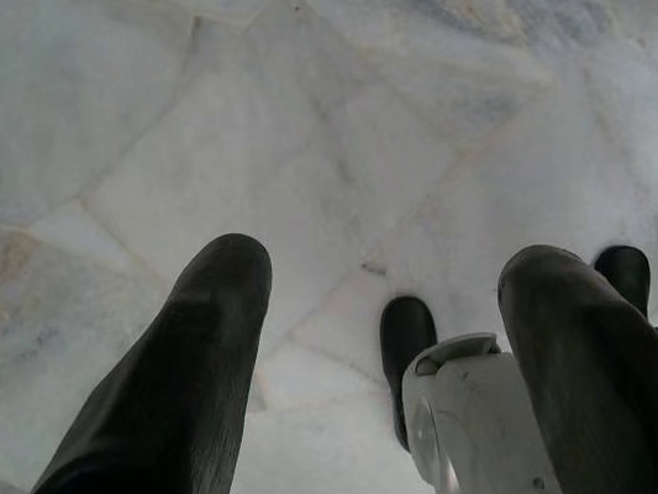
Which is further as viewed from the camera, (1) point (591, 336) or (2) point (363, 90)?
(2) point (363, 90)

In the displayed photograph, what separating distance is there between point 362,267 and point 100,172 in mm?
369

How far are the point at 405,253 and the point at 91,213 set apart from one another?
419mm

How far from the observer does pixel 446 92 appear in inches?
25.30

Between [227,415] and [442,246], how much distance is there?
1.944 feet

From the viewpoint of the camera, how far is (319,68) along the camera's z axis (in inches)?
25.70

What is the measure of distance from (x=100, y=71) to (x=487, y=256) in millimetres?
566

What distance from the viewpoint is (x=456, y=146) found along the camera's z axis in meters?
0.64

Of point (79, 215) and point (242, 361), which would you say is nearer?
point (242, 361)

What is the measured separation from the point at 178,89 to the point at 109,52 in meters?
0.11

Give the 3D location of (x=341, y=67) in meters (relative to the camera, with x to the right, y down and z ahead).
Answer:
(0.016, -0.233, 0.651)

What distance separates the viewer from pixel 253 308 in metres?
0.09

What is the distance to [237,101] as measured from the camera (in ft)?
2.17

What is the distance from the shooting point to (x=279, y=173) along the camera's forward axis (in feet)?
2.16

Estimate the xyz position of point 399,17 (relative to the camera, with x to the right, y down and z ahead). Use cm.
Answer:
(9.1, -29.7, 64.5)

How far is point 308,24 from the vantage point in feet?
2.14

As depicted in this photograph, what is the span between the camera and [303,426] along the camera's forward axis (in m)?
0.65

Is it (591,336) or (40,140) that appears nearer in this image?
(591,336)

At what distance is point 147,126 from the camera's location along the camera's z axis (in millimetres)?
672

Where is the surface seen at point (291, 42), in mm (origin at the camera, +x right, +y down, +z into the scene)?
(-48, -266, 655)

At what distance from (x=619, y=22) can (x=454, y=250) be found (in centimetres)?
36.4
